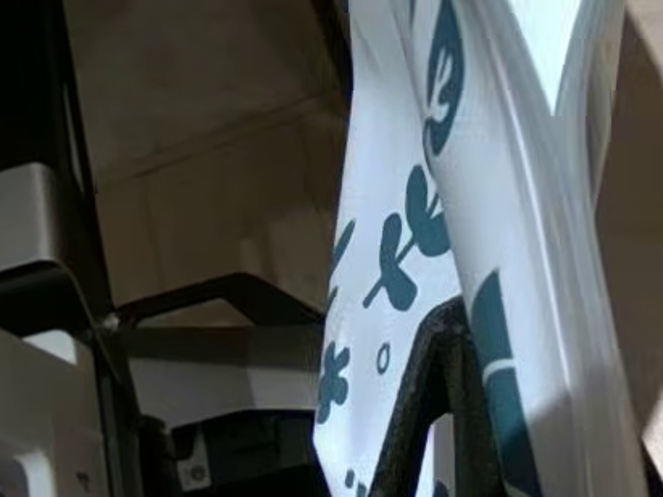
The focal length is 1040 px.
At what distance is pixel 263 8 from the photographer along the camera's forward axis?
4.680ft

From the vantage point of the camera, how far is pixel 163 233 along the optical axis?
1.344 m

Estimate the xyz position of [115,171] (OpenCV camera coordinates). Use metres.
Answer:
(-0.279, -0.098, 1.409)

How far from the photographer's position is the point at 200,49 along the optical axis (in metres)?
1.439

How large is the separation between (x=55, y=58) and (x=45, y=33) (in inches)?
0.62

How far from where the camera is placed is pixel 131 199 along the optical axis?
1.383 meters

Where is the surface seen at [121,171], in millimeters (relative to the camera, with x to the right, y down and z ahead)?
(-271, -98, 1406)

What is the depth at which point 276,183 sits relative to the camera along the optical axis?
131.4 centimetres

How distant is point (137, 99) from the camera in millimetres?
1444

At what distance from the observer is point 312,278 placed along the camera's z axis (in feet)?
4.115

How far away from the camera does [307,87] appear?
53.24 inches

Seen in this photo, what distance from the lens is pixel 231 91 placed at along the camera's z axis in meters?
1.393

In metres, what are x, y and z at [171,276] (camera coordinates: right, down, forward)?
(-0.195, 0.037, 1.314)
